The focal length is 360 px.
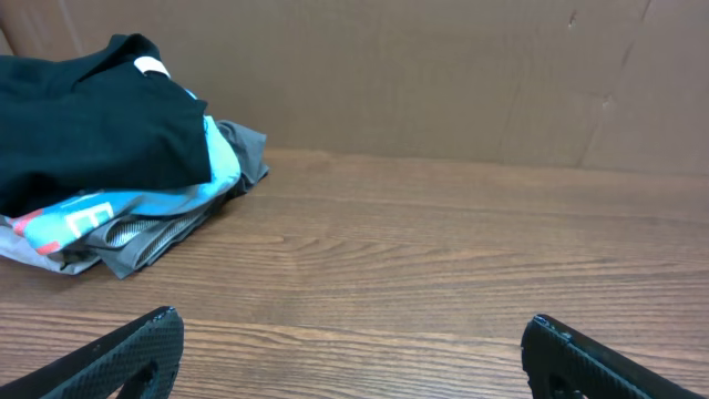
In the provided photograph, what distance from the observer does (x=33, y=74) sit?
34.8 centimetres

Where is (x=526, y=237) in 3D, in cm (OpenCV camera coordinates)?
(20.3, 4.4, 42.5)

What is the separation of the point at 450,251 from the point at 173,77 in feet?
1.605

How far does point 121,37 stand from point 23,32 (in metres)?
0.256

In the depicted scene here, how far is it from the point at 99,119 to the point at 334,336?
0.905 ft

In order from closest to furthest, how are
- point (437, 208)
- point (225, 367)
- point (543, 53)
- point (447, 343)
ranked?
point (225, 367)
point (447, 343)
point (437, 208)
point (543, 53)

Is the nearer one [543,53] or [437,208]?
[437,208]

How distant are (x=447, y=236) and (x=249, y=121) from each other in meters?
0.373

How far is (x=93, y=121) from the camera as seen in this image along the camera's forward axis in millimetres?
309

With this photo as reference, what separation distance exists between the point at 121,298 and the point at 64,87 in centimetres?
20.9

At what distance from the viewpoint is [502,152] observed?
0.606 meters

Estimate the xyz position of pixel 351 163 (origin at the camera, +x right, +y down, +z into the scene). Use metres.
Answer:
(-0.007, -0.059, 0.577)

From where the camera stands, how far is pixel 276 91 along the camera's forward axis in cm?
56.3

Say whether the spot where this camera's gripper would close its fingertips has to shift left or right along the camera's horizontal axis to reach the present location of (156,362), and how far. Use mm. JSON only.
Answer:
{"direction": "left", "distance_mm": 46}

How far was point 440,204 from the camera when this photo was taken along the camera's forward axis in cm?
48.1

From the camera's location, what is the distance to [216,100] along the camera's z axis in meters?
0.575

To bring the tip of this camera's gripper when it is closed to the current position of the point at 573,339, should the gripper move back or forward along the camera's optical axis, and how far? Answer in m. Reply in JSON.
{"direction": "back", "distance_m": 0.019}

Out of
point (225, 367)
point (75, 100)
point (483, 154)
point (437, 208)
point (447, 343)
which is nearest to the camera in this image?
point (225, 367)

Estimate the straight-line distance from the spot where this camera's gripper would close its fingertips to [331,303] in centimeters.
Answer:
23.7

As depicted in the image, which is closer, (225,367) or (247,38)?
(225,367)

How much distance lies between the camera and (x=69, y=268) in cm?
31.9

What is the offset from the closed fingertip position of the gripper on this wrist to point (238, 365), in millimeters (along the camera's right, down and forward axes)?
(-86, 88, 170)

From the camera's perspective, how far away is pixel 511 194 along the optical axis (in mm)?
516

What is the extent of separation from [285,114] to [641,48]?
53.9 cm

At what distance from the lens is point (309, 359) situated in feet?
0.895

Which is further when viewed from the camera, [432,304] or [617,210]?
[617,210]

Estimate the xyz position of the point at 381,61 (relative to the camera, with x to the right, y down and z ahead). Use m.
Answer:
(0.038, -0.207, 0.534)
